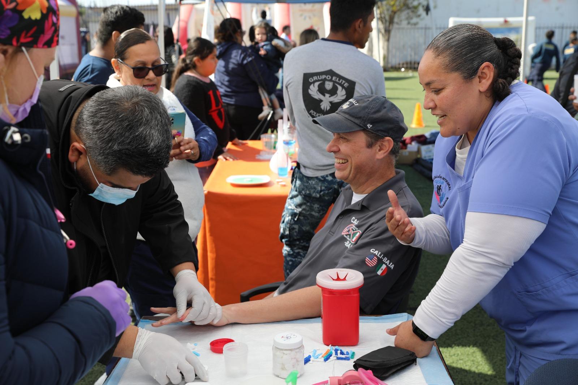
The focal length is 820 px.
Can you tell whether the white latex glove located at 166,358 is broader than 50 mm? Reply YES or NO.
YES
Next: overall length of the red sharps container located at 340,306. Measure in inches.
about 7 in
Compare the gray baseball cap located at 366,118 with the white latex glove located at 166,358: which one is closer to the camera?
the white latex glove
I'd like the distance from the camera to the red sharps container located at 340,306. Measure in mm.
about 1830 mm
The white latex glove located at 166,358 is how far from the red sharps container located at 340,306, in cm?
about 40 cm
